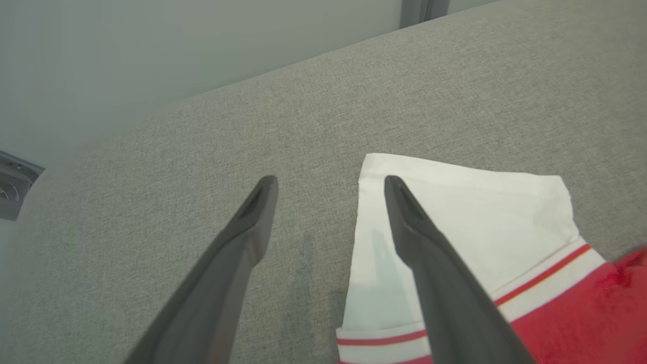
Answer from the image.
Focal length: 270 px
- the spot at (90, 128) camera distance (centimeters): 57.9
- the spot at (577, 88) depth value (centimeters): 20.5
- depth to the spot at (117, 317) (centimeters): 19.4
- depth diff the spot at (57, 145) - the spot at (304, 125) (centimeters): 36.4
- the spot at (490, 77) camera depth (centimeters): 22.3
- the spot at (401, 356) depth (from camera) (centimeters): 15.8
